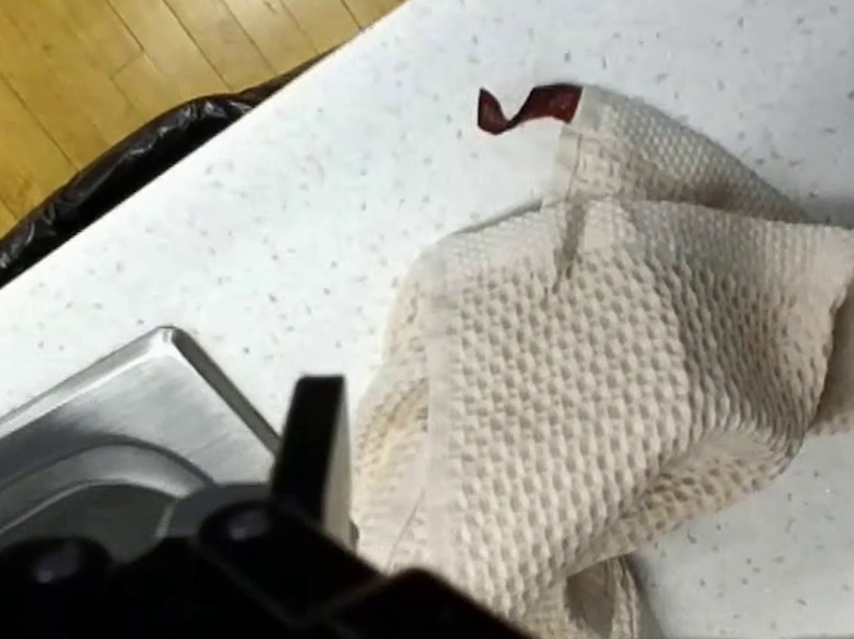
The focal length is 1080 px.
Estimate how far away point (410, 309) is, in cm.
35.1
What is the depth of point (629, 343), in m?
0.284
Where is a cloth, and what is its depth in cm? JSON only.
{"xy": [653, 329], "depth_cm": 28.3}
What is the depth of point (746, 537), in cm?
37.8
